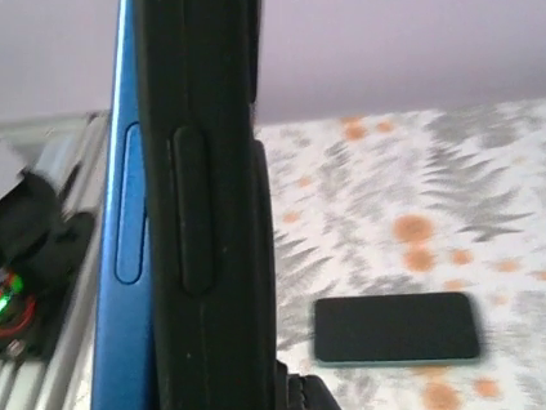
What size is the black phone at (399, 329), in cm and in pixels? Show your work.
Actual size ≈ 14.4 cm
Edges: (314, 333), (480, 326)
Size in pixels = sqrt((480 - 314)^2 + (333 - 326)^2) = 166 px
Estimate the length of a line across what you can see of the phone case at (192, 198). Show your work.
Actual size ≈ 1.2 cm
Edges: (148, 200), (261, 196)
Size in pixels = sqrt((261 - 148)^2 + (200 - 196)^2) = 113 px
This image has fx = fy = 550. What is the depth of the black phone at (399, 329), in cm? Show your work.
Depth = focal length * actual size / size in pixels = 550 * 14.4 / 166 = 47.7 cm
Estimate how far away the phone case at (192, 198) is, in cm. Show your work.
Depth = focal length * actual size / size in pixels = 550 * 1.2 / 113 = 5.8 cm
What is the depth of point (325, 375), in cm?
48.0
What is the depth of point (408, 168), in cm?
64.1
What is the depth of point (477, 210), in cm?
58.1
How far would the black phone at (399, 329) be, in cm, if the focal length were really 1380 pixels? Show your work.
Depth = focal length * actual size / size in pixels = 1380 * 14.4 / 166 = 119.7 cm
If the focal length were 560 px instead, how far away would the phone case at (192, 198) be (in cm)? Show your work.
Depth = focal length * actual size / size in pixels = 560 * 1.2 / 113 = 5.9 cm
